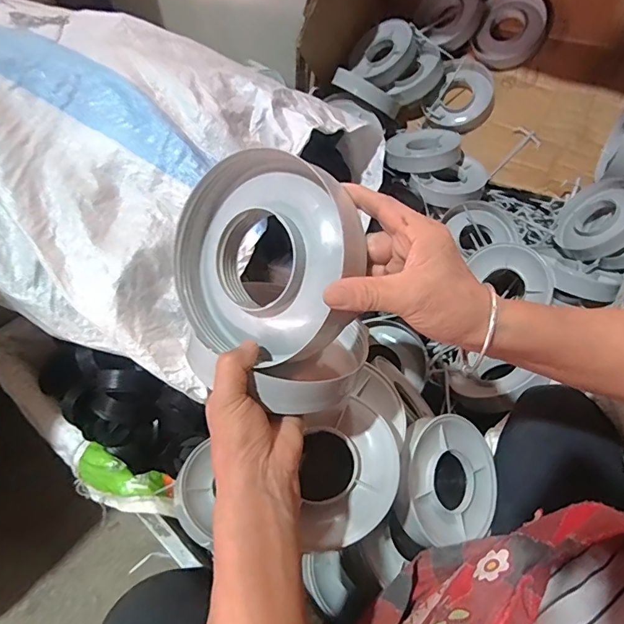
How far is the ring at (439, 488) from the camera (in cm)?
56.0
